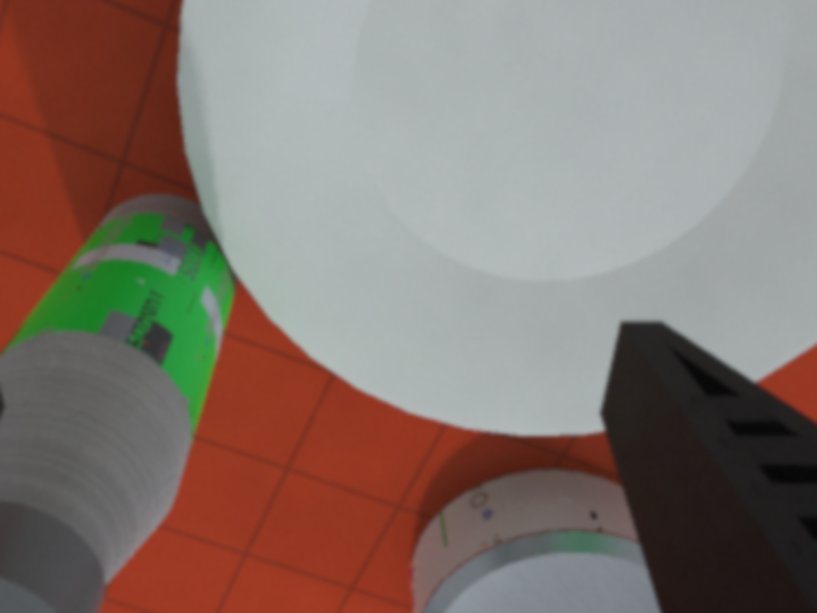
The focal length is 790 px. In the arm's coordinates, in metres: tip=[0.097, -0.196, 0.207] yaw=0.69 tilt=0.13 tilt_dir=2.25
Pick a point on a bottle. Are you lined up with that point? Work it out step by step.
Bottle: pixel (81, 445)
Spot straight below the gripper: (324, 123)
Offset right in the picture ≈ -0.037 m
Offset up in the picture ≈ -0.029 m
Picture right, in the arm's axes = (cos(yaw), sin(yaw)) = (cos(0.69), sin(0.69)) = (0.771, 0.637)
Picture up, in the arm's axes = (-sin(yaw), cos(yaw)) = (-0.637, 0.771)
Move = offset right × picture right + offset up × picture up = -0.037 × (0.771, 0.637) + (-0.029) × (-0.637, 0.771) = (-0.010, -0.046) m
New position = tip + move = (0.097, -0.196) + (-0.010, -0.046) = (0.087, -0.242) m
Distance to move = √((-0.010)² + (-0.046)²) = 0.047 m
Lined up (within 0.02 m)? 0.047 ≥ 0.02, so no
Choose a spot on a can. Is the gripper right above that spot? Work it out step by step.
Can: pixel (536, 580)
Spot straight below the gripper: (324, 123)
Offset right in the picture ≈ 0.060 m
Offset up in the picture ≈ -0.126 m
Picture right, in the arm's axes = (cos(yaw), sin(yaw)) = (cos(0.69), sin(0.69)) = (0.771, 0.637)
Picture up, in the arm's axes = (-sin(yaw), cos(yaw)) = (-0.637, 0.771)
Move = offset right × picture right + offset up × picture up = 0.060 × (0.771, 0.637) + (-0.126) × (-0.637, 0.771) = (0.127, -0.059) m
New position = tip + move = (0.097, -0.196) + (0.127, -0.059) = (0.224, -0.255) m
Distance to move = √(0.127² + (-0.059)²) = 0.140 m
Lined up (within 0.02 m)? 0.140 ≥ 0.02, so no
